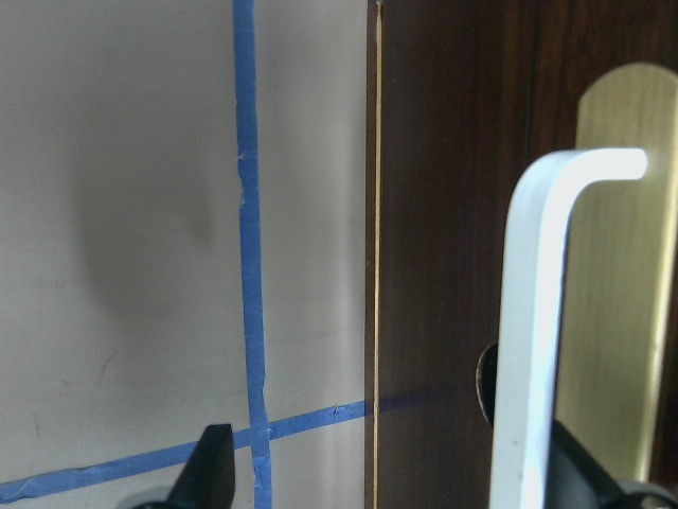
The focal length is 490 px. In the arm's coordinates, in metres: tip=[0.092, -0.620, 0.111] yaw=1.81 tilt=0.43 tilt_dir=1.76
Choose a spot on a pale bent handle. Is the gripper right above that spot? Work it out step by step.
Pale bent handle: pixel (527, 350)
Where the gripper would land: (278, 340)
Gap right in the picture: about 0.015 m
Gap up in the picture: about 0.040 m (measured parallel to the ground, though from here the point appears below the landing spot)
Picture right, in the arm's axes = (cos(yaw), sin(yaw)) = (cos(1.81), sin(1.81)) = (-0.237, 0.972)
Picture up, in the arm's axes = (-sin(yaw), cos(yaw)) = (-0.972, -0.237)
Move = gap right * picture right + gap up * picture up = 0.015 * (-0.237, 0.972) + 0.040 * (-0.972, -0.237) = (-0.042, 0.005) m
Target = tip + move = (0.092, -0.620) + (-0.042, 0.005) = (0.050, -0.615) m
Distance to move = sqrt((-0.042)^2 + 0.005^2) = 0.042 m
Lined up (within 0.02 m)? 0.042 >= 0.02, so no
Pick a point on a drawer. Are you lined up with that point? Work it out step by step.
Drawer: pixel (445, 265)
Where the gripper would land: (278, 340)
Gap right in the picture: about 0.052 m
Gap up in the picture: about 0.046 m
Picture right, in the arm's axes = (cos(yaw), sin(yaw)) = (cos(1.81), sin(1.81)) = (-0.237, 0.972)
Picture up, in the arm's axes = (-sin(yaw), cos(yaw)) = (-0.972, -0.237)
Move = gap right * picture right + gap up * picture up = 0.052 * (-0.237, 0.972) + 0.046 * (-0.972, -0.237) = (-0.057, 0.040) m
Target = tip + move = (0.092, -0.620) + (-0.057, 0.040) = (0.035, -0.580) m
Distance to move = sqrt((-0.057)^2 + 0.040^2) = 0.070 m
Lined up (within 0.02 m)? 0.070 >= 0.02, so no
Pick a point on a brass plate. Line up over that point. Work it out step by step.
Brass plate: pixel (625, 265)
Where the gripper would land: (278, 340)
Gap right in the picture: about 0.043 m
Gap up in the picture: about 0.058 m
Picture right, in the arm's axes = (cos(yaw), sin(yaw)) = (cos(1.81), sin(1.81)) = (-0.237, 0.972)
Picture up, in the arm's axes = (-sin(yaw), cos(yaw)) = (-0.972, -0.237)
Move = gap right * picture right + gap up * picture up = 0.043 * (-0.237, 0.972) + 0.058 * (-0.972, -0.237) = (-0.067, 0.028) m
Target = tip + move = (0.092, -0.620) + (-0.067, 0.028) = (0.025, -0.592) m
Distance to move = sqrt((-0.067)^2 + 0.028^2) = 0.073 m
Lined up already (within 0.02 m)? 0.073 >= 0.02, so no
